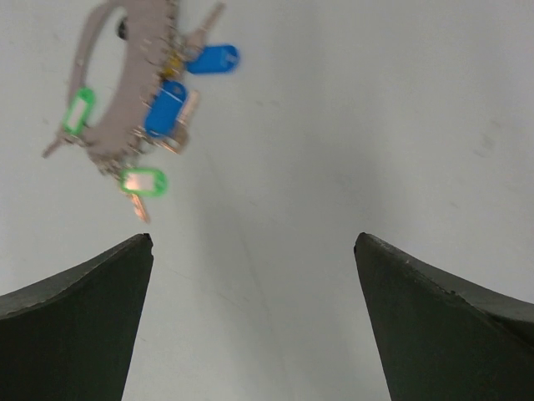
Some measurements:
(1) In a swap of the blue-tagged key near column 219, row 58 and the green plastic tag near column 83, row 102, is the green plastic tag near column 83, row 102's trip across the image toward the left or right?
Solution: Right
(2) Camera's-eye view: which sideways move, left or right, would carry the gripper clear of the green plastic tag near column 83, row 102?
Solution: Right
